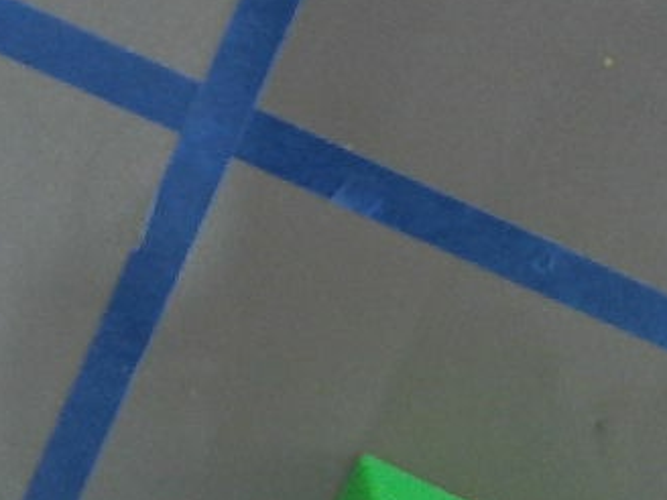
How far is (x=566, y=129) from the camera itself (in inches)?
6.83

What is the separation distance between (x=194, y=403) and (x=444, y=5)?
3.45 inches

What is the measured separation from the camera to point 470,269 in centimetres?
17.9

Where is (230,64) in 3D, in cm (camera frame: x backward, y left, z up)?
(-16.6, 1.8, 3.3)

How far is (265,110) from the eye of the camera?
16.8 centimetres

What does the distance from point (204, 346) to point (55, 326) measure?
0.091ft

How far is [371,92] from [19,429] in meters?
0.092

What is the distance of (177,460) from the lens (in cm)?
18.4

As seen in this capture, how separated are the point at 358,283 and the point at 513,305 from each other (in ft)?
0.099

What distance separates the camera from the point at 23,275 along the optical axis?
6.79 inches

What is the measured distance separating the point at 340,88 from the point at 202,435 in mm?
72

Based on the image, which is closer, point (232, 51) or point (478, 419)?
point (232, 51)

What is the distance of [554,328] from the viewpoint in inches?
7.19

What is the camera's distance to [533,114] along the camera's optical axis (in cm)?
17.2

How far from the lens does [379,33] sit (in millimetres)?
167

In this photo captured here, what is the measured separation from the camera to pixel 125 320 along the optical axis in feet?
0.577

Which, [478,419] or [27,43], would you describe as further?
[478,419]

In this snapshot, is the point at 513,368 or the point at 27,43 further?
the point at 513,368

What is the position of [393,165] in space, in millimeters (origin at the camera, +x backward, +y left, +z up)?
(-173, -11, 16)

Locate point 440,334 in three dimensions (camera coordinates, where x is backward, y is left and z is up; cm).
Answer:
(-18.1, -2.0, -1.6)

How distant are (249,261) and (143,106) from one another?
3.4 centimetres
